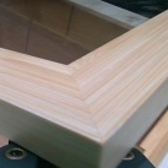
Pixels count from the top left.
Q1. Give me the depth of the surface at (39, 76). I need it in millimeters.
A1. Around 81mm.

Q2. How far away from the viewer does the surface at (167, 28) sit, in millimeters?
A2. Around 130mm.

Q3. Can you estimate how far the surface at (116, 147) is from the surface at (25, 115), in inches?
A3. Just about 0.9in.

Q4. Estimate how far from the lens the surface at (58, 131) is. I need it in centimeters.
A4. The surface at (58, 131) sits about 6.4cm away.

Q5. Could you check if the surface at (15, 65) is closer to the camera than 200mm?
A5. yes

